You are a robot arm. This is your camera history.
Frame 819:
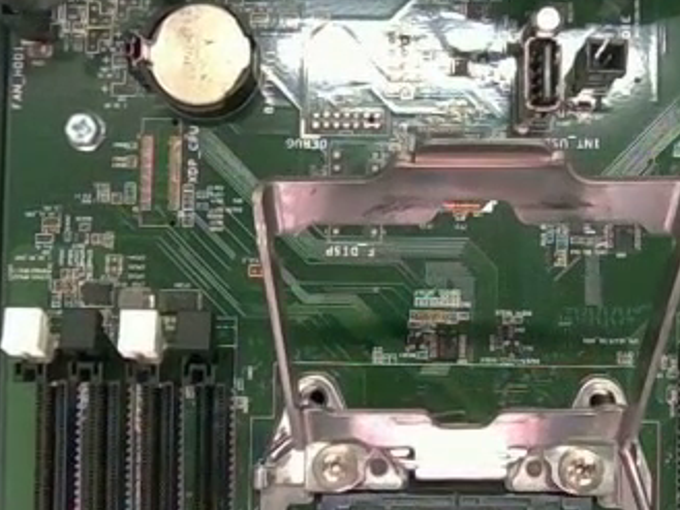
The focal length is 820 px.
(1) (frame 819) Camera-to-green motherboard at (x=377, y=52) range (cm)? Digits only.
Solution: 16.8
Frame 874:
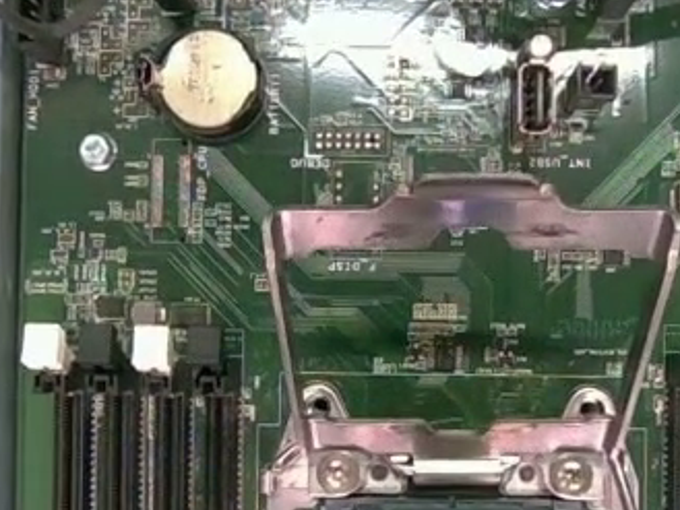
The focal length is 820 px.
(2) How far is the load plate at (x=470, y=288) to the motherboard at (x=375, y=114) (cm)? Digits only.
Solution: 4.2
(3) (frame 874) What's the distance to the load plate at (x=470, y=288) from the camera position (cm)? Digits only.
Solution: 16.9
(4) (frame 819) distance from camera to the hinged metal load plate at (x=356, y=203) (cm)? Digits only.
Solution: 16.4
